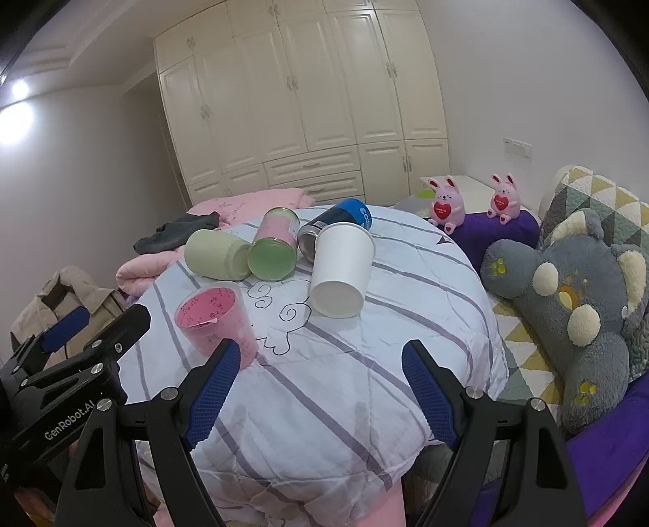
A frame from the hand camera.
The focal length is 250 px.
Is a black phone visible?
No
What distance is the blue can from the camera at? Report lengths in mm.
350
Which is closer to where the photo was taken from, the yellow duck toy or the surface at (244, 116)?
Yellow duck toy not found
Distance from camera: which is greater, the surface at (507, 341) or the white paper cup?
surface at (507, 341)
